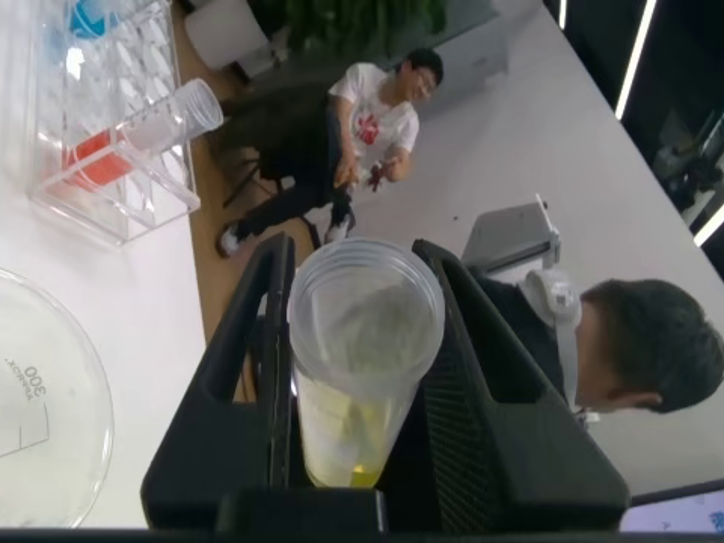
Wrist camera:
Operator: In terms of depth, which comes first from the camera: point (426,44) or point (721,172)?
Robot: point (426,44)
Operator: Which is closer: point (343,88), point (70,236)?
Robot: point (70,236)
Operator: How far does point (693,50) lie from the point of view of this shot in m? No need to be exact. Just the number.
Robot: 4.2
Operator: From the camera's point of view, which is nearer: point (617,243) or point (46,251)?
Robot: point (46,251)
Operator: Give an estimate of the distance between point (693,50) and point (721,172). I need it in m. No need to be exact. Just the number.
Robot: 1.0
